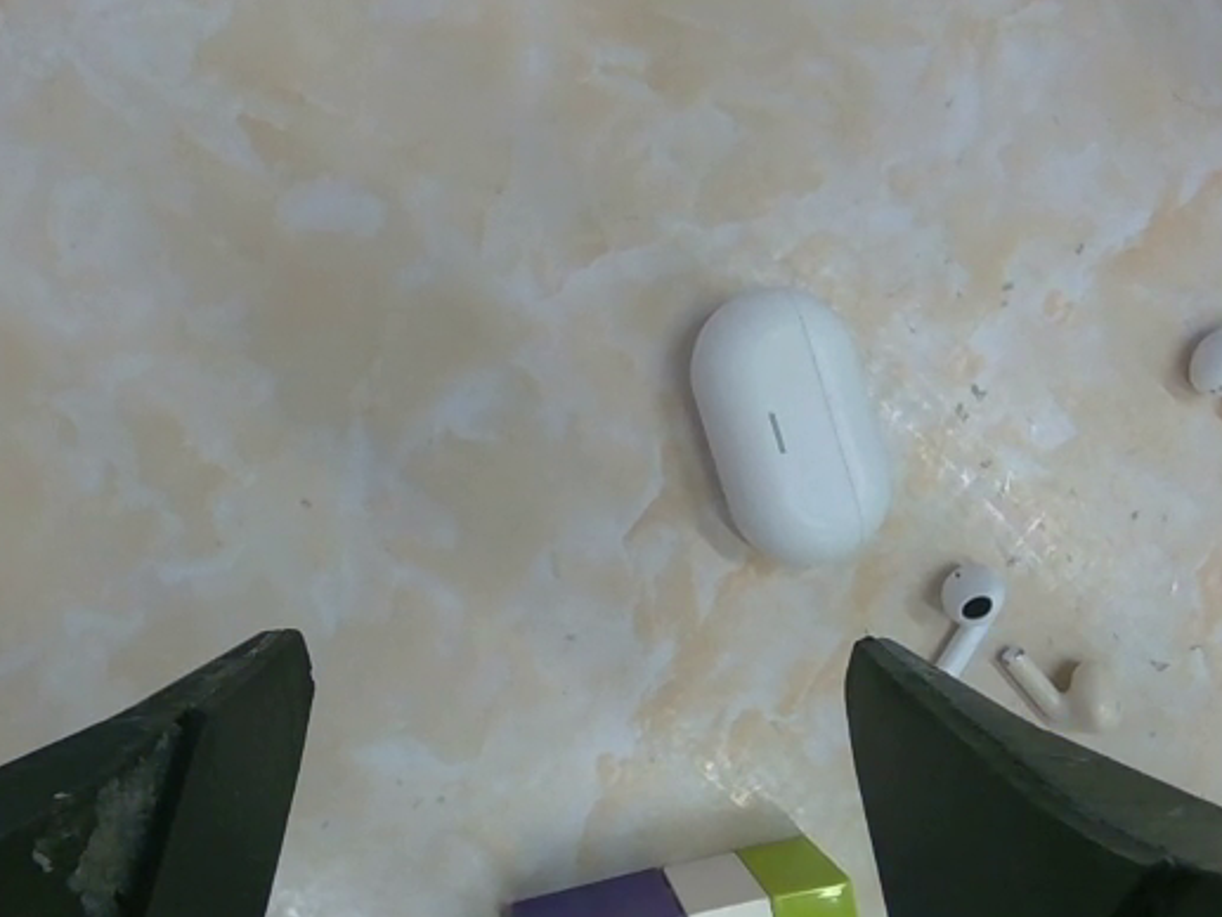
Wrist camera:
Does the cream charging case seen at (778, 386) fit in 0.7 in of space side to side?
Nope.
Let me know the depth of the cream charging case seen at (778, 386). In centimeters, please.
The z-distance from the camera to the cream charging case seen at (778, 386) is 23.5 cm.
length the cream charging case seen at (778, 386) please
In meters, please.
Lengthwise, the cream charging case seen at (778, 386) comes in at around 0.066 m.
